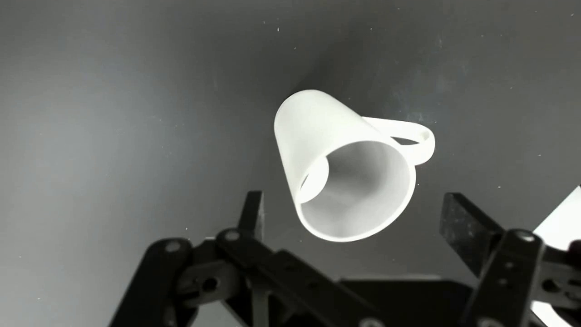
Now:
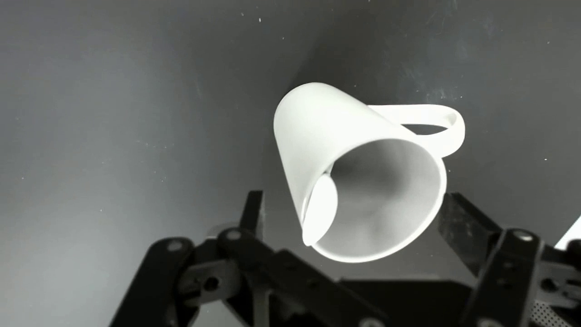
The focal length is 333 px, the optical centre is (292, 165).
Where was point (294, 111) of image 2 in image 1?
[296, 112]
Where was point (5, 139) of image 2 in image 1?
[35, 98]
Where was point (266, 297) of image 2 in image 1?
on the gripper
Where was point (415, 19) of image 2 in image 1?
[405, 50]
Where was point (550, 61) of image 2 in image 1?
[512, 103]
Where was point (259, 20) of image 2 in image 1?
[278, 29]
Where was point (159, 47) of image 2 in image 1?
[187, 39]
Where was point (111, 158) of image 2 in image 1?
[127, 130]
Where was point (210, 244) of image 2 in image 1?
on the gripper
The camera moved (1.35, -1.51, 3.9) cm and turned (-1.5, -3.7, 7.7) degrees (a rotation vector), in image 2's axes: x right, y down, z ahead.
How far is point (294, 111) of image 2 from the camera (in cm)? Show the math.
In image 1: (296, 112)
Lens distortion: small
With the camera's turn undone = (296, 112) rotated by (1.5, 3.7, -7.7) degrees = (310, 101)
Disparity in x = 310 - 294 = 16 px
Pixels from centre = 310 - 292 = 18 px
Depth = (focal length * move right - pixels from centre * move ahead) / disparity = (333 * 1.35 - 18 * 3.9) / 16 = (449.55 - 70.2) / 16 = 379.35 / 16 = 23.7 cm
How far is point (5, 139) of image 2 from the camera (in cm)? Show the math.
In image 1: (35, 98)
Lens distortion: small
With the camera's turn undone = (35, 98) rotated by (1.5, 3.7, -7.7) degrees = (60, 124)
Disparity in x = 60 - 5 = 55 px
Pixels from centre = 60 - 292 = -232 px
Depth = (focal length * move right - pixels from centre * move ahead) / disparity = (333 * 1.35 - (-232) * 3.9) / 55 = (449.55 - (-904.8)) / 55 = 1354.35 / 55 = 24.6 cm
